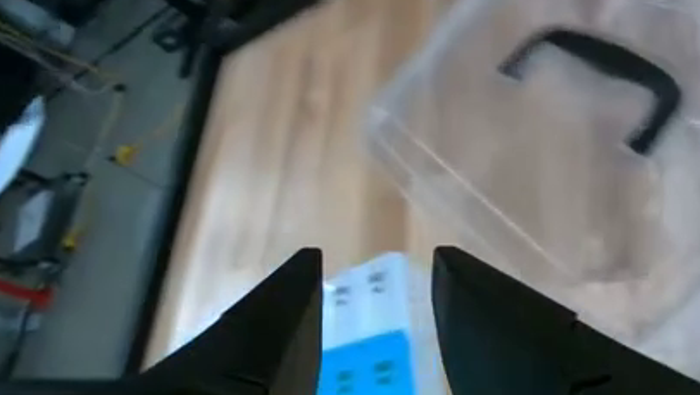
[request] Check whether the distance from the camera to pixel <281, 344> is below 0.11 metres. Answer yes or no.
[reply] Yes.
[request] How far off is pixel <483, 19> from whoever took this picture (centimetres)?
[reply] 38.1 centimetres.
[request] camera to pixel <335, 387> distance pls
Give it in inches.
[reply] 11.7 inches.
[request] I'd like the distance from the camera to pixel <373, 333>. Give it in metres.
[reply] 0.294 metres.
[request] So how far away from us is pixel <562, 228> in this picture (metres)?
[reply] 0.285 metres.
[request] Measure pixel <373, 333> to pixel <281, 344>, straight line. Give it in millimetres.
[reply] 233 millimetres.
